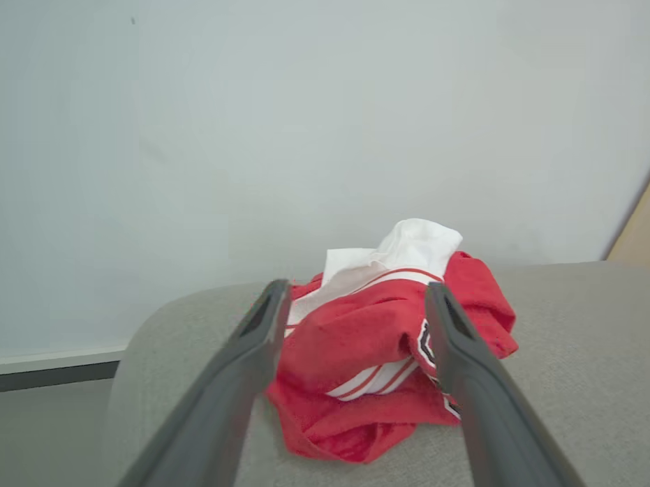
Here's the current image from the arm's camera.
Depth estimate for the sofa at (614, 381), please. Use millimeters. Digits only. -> 281
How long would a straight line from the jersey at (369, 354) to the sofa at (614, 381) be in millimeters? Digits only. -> 274
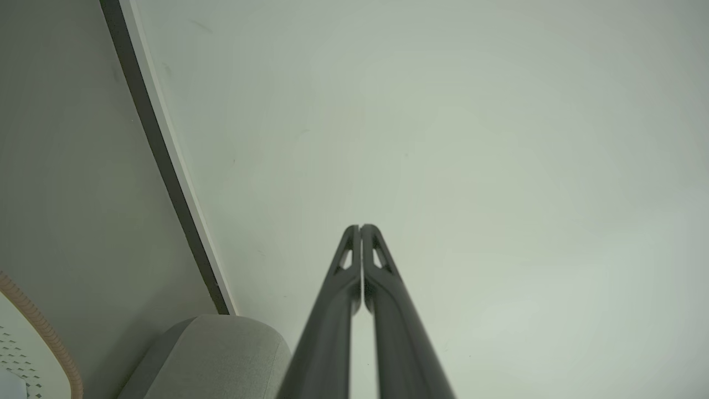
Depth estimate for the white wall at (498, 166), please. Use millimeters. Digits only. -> 636
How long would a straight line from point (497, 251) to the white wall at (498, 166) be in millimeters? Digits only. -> 261
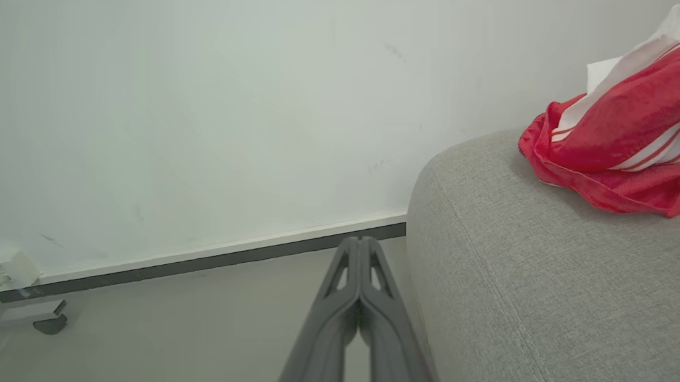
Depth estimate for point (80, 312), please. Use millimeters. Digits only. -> 817
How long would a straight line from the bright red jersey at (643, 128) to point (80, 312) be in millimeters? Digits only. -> 1118
